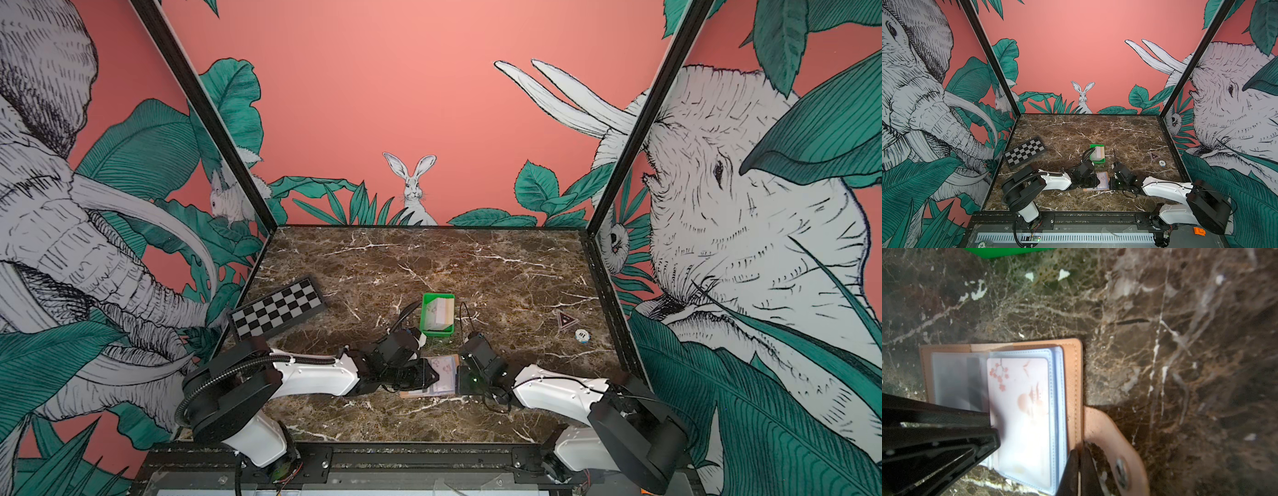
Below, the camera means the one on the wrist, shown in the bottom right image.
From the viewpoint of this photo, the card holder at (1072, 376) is 9 centimetres away.
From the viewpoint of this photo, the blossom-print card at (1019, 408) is 10 centimetres away.
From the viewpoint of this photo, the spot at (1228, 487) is 7 centimetres away.
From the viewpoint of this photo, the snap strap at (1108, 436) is 9 centimetres away.
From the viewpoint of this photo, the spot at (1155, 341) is 7 centimetres away.
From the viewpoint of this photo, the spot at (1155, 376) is 8 centimetres away.
